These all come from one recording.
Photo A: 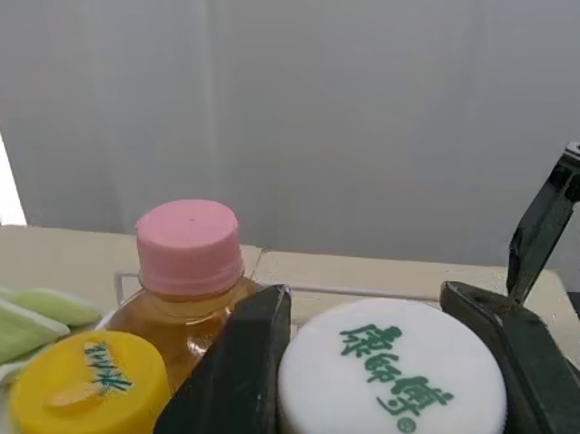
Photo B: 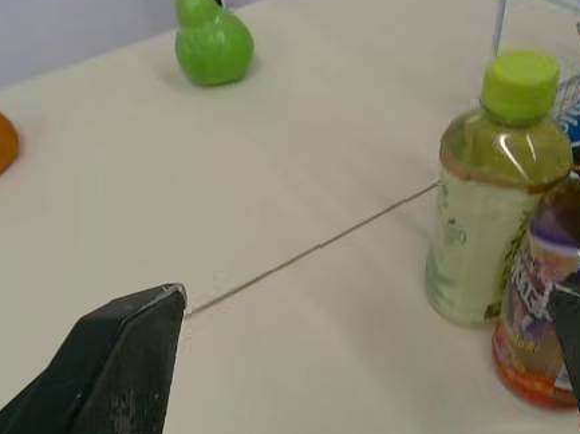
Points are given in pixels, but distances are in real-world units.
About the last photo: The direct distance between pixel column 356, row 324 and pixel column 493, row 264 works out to 9.6 centimeters.
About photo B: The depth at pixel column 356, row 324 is 32.0 centimeters.
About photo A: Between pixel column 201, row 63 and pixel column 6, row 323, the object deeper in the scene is pixel column 201, row 63.
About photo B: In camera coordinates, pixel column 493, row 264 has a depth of 26.1 centimeters.
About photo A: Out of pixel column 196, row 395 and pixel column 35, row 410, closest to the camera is pixel column 196, row 395.
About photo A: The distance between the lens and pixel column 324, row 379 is 6.9 centimeters.
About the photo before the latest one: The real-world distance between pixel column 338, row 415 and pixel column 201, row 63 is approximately 97.4 centimeters.
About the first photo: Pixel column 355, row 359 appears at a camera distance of 7.2 centimeters.
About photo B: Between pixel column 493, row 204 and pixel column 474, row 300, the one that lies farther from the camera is pixel column 474, row 300.
